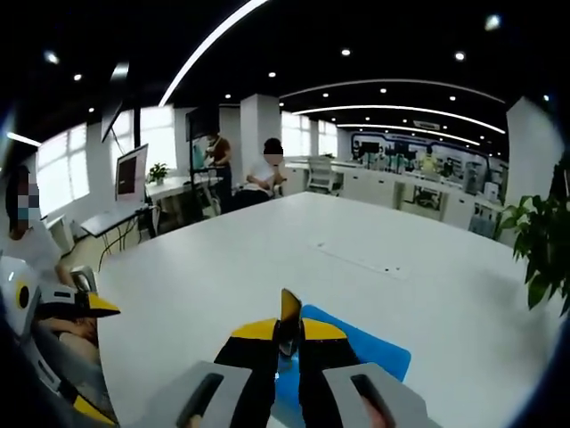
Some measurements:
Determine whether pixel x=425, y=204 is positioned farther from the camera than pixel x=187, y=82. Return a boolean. True
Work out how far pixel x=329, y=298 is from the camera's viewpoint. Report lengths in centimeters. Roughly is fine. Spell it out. Thirty-three centimetres.
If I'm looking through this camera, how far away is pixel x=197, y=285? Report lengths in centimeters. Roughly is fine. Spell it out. Thirty-six centimetres.
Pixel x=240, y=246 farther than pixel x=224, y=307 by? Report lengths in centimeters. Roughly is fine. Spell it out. Twenty-two centimetres.
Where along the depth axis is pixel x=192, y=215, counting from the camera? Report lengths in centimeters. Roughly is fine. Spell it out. Two hundred forty-one centimetres.
